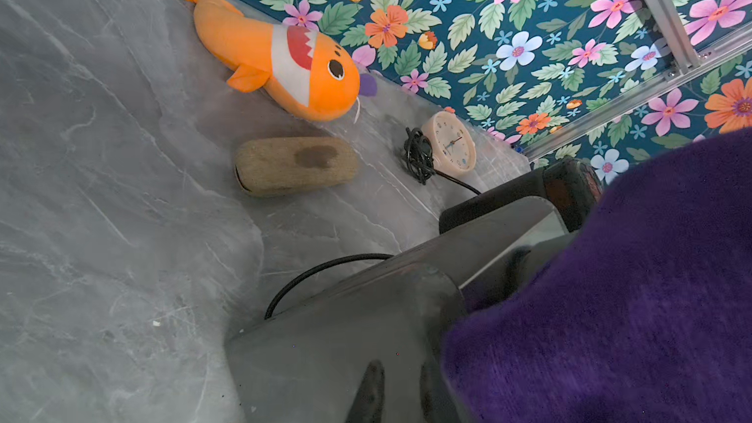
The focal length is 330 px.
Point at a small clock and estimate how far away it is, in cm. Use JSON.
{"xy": [445, 131], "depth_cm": 65.1}
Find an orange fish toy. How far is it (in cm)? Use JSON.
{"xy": [293, 61], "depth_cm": 38.1}
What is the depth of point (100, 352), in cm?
25.4
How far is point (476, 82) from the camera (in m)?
0.718
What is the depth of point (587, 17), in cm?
60.7
